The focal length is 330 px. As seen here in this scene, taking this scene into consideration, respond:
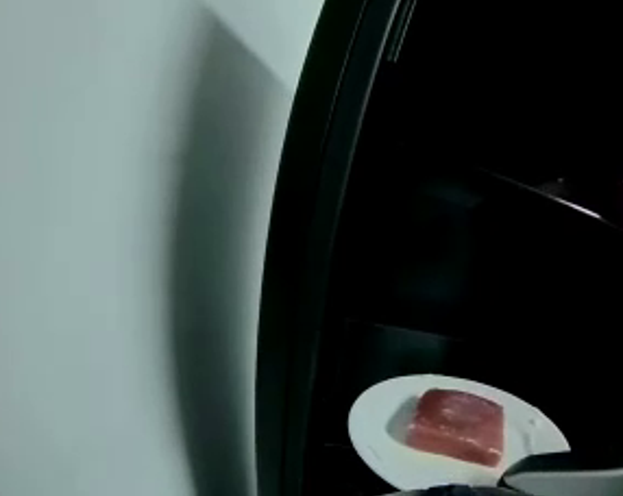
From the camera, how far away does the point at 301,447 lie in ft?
0.694

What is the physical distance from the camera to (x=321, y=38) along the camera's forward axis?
16.0cm

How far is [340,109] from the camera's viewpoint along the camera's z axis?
6.45 inches

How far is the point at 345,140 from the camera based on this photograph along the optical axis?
166 millimetres

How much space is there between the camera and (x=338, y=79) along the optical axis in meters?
0.160

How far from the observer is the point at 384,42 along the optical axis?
6.11 inches
